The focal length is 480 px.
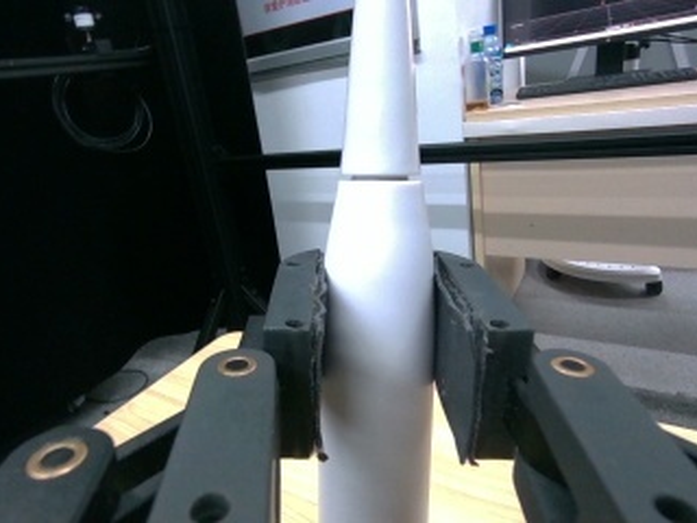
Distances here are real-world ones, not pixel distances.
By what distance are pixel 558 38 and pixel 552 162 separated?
52.6 centimetres

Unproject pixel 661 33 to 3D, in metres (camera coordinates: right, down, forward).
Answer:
(0.898, -0.655, 1.378)

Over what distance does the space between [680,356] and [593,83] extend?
825mm

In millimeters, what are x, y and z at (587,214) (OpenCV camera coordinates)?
(629, -124, 1265)

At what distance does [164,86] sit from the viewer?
1.307 m

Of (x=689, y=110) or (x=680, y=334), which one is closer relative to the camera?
(x=689, y=110)

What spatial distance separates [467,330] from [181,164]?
160.8cm

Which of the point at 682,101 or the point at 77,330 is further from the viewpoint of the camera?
the point at 77,330

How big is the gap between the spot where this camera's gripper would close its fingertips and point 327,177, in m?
1.507

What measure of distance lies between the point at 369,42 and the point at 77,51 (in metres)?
1.424

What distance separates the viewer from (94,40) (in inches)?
48.59

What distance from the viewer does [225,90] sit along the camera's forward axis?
1.356 meters

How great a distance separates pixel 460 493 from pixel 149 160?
1.399m

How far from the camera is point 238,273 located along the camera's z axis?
1.549 m

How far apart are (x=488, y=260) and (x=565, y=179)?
37.0cm

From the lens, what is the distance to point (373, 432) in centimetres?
9.6

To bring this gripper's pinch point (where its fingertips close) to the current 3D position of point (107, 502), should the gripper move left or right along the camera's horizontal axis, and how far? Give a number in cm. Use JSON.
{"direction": "left", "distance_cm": 3.4}

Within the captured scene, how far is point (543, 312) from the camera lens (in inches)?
67.35

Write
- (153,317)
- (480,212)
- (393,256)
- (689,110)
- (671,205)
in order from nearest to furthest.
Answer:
(393,256), (689,110), (671,205), (480,212), (153,317)

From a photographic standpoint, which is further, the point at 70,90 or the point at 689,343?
the point at 689,343

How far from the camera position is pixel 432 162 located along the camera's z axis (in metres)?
1.062

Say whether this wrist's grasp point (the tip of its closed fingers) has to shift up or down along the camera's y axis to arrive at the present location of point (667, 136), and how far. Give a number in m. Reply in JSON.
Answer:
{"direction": "up", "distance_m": 0.224}

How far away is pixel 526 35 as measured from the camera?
60.91 inches

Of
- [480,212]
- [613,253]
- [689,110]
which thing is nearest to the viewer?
[689,110]

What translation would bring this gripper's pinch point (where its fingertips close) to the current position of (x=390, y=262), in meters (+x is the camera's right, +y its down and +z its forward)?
(0.003, -0.006, -0.020)

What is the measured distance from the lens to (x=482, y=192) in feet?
4.525

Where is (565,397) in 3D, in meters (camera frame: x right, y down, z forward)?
(0.029, 0.018, 0.064)
